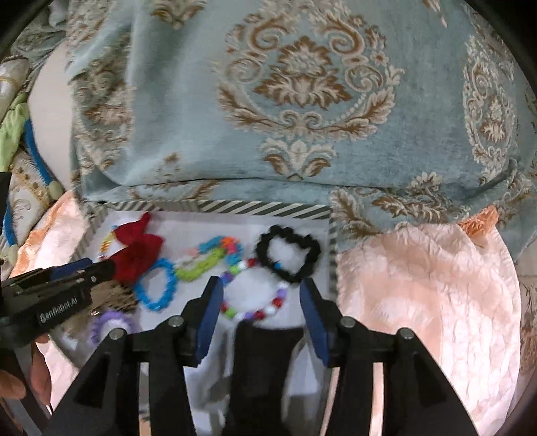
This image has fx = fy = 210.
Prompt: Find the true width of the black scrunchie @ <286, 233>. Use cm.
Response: 6.1 centimeters.

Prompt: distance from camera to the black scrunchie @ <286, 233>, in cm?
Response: 21.1 centimeters.

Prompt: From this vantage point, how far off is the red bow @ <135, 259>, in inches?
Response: 7.8 inches.

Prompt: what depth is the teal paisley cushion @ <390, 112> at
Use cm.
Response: 16.0 centimeters.

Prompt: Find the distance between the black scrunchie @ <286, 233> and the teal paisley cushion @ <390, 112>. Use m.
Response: 0.178 meters.

